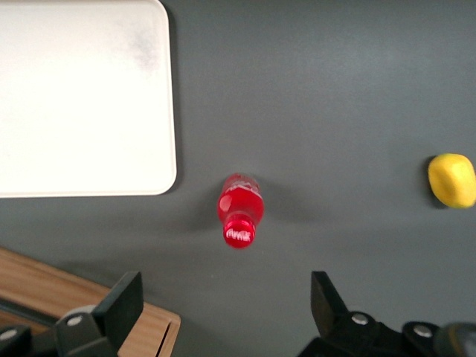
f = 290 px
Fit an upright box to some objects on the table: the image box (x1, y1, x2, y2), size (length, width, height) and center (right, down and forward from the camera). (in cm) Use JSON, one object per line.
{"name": "red bottle", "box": [217, 173, 264, 248], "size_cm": [4.7, 4.2, 18.3], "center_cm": [0.2, 2.2, 32.9]}

